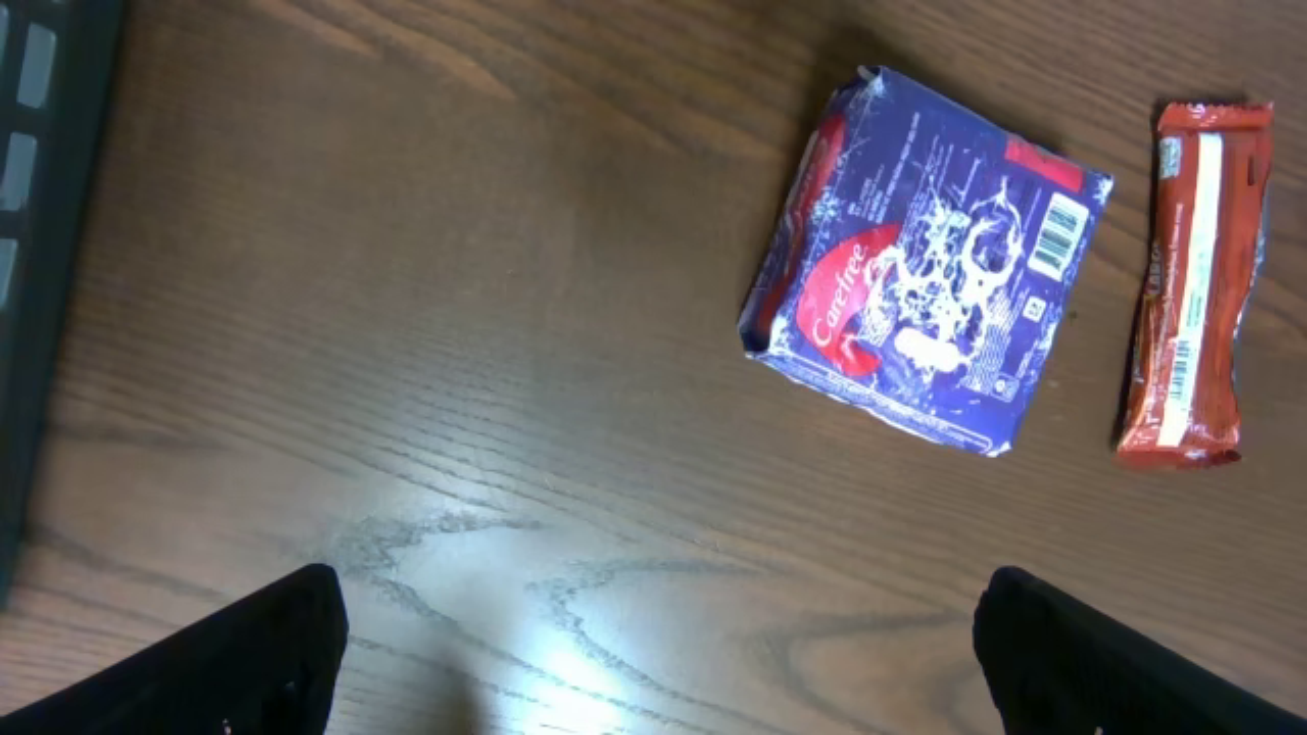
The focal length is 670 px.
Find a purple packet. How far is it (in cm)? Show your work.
Location: (905, 305)
Edges: (865, 410), (980, 117)
Apparent size = sqrt((980 - 865)^2 + (410 - 117)^2) = 315 px
Real size: about 12.6 cm
Depth = focal length * real size / apparent size = 670 * 12.6 / 315 = 26.8 cm
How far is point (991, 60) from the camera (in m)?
0.32
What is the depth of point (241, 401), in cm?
29.1
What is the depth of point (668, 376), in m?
0.31
